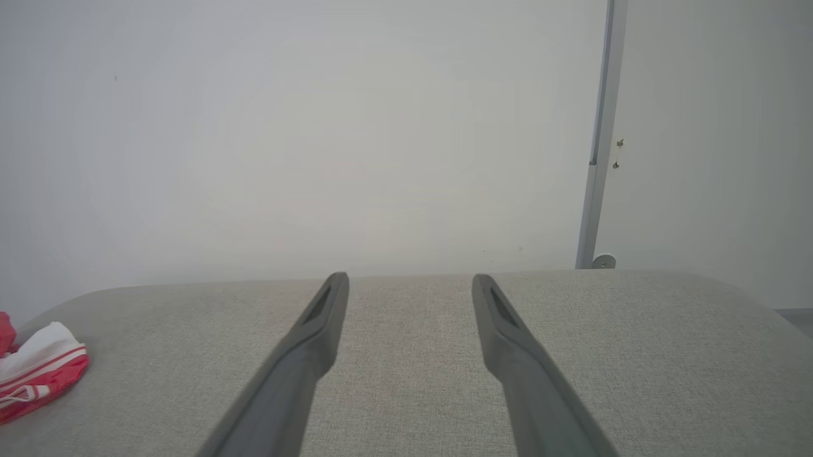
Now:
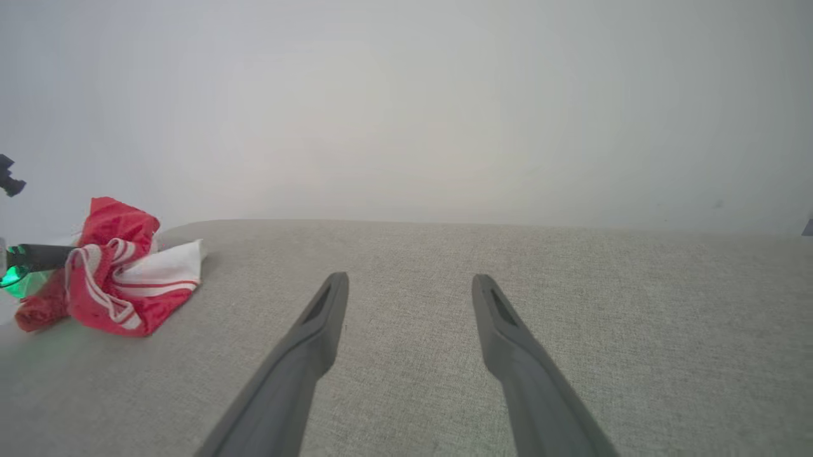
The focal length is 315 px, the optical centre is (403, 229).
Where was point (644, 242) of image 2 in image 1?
[454, 279]
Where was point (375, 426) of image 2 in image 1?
hidden
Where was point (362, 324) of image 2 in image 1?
[258, 363]
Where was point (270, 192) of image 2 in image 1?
[175, 258]
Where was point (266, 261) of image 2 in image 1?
[176, 325]
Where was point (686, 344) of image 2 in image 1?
[453, 341]
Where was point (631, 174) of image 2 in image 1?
[462, 229]
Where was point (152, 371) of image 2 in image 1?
[82, 426]
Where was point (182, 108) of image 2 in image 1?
[82, 186]
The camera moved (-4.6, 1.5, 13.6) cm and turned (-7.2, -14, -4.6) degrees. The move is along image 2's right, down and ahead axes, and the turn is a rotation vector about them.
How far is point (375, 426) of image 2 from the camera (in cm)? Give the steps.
Same point in image 1: hidden, so can't triangulate
Depth: about 17.5 cm
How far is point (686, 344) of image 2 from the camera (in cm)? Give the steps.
Same point in image 1: (453, 341)
Lens distortion: too large to triangulate
Depth: about 17.9 cm
